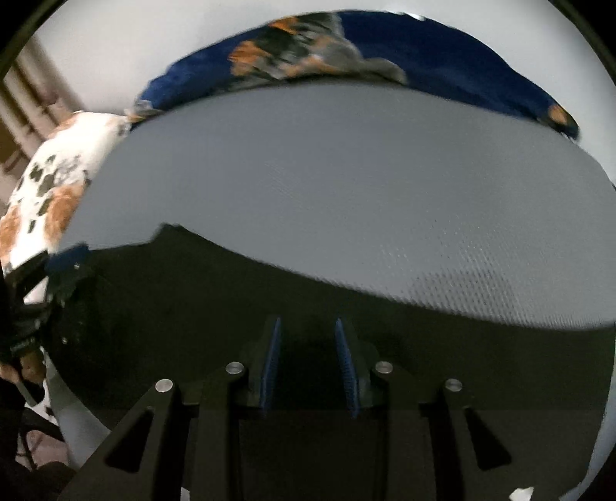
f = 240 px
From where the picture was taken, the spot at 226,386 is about 0.071 m away.
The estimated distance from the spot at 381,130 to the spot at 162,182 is 0.299 m.
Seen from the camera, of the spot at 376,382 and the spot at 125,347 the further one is the spot at 125,347.
